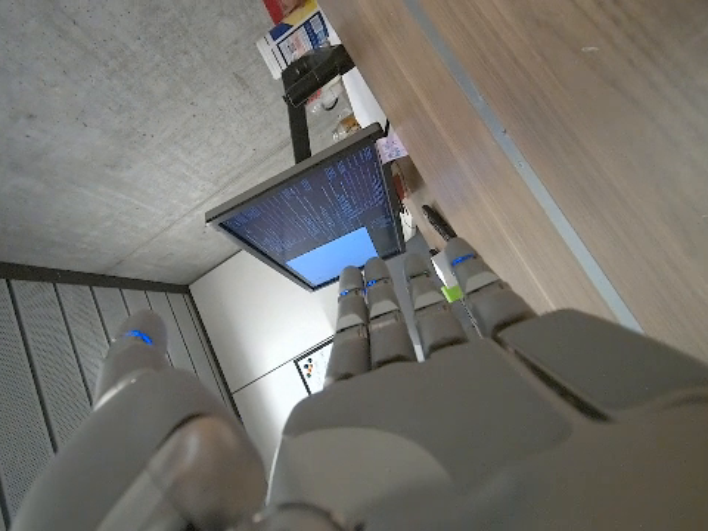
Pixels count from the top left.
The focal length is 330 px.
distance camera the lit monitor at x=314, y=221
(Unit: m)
approx. 0.77 m
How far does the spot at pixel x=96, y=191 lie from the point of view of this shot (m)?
approx. 1.25 m
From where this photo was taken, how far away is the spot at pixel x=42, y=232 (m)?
approx. 1.27 m
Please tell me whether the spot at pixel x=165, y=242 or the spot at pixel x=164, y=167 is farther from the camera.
the spot at pixel x=165, y=242
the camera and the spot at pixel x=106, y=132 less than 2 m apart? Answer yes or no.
yes
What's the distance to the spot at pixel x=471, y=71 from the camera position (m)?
approx. 0.27 m
